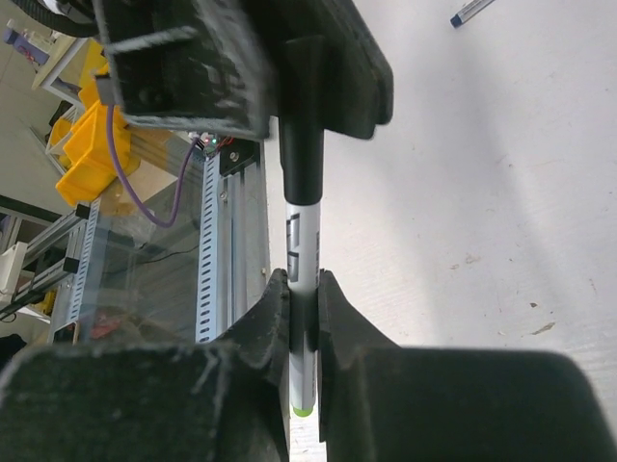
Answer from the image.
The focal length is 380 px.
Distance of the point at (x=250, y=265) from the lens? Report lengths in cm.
Somewhere near 43.9 cm.
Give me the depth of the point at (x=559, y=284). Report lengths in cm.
About 24.9 cm from the camera.
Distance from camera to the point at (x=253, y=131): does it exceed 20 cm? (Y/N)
N
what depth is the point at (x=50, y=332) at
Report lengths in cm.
Approximately 71.1 cm.
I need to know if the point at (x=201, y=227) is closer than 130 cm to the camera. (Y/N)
Y
